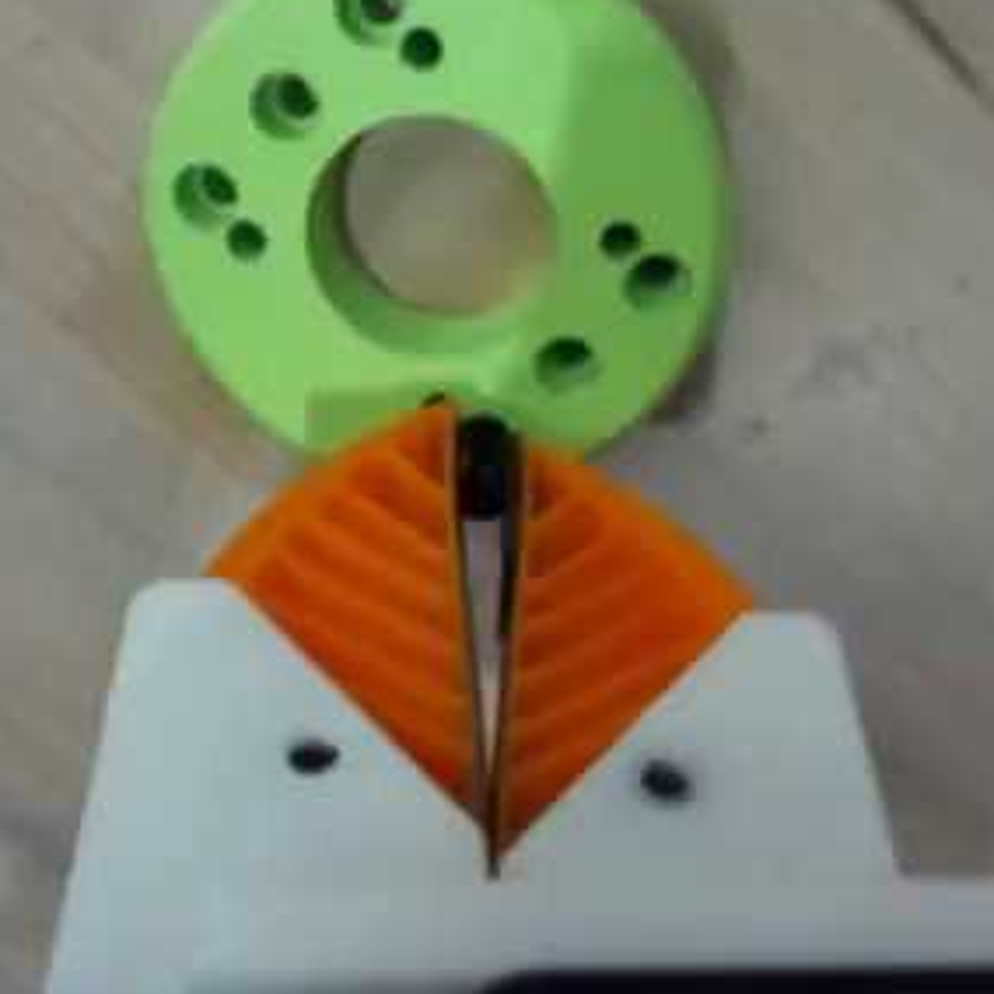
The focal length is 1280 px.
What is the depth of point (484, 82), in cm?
18.5
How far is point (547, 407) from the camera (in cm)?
20.6
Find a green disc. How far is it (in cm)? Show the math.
Position in the image: (453, 22)
Edge pixels: (148, 187), (722, 187)
Apparent span = 722 - 148 = 574 px
Physical span ≈ 8.7 cm
Distance from the camera = focal length · physical span / apparent span = 1280 · 8.7 / 574 = 19.4 cm
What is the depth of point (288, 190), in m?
0.19
